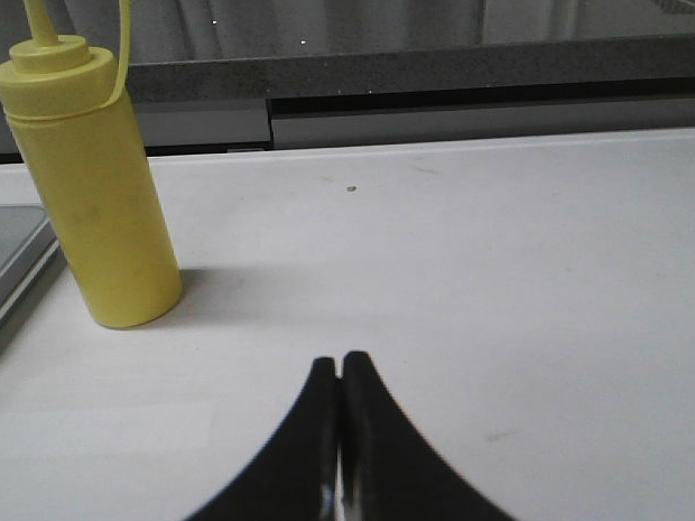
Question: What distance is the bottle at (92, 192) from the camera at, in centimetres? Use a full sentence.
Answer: The distance from the camera to the bottle at (92, 192) is 29.5cm.

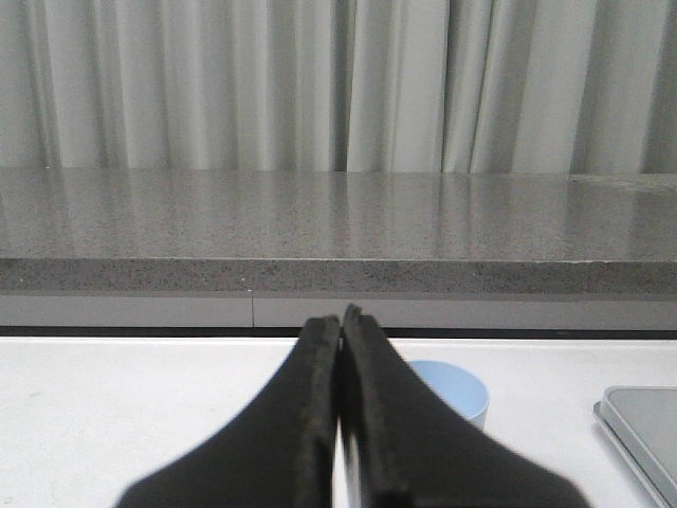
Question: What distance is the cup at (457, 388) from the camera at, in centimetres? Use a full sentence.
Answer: The distance from the camera to the cup at (457, 388) is 38.5cm.

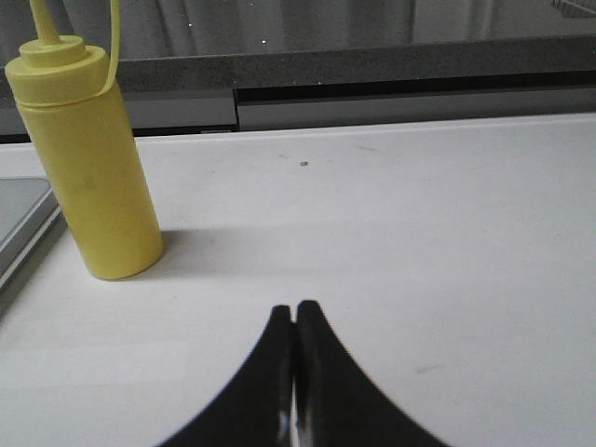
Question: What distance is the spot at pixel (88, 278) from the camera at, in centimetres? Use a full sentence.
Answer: The distance from the camera to the spot at pixel (88, 278) is 36.1cm.

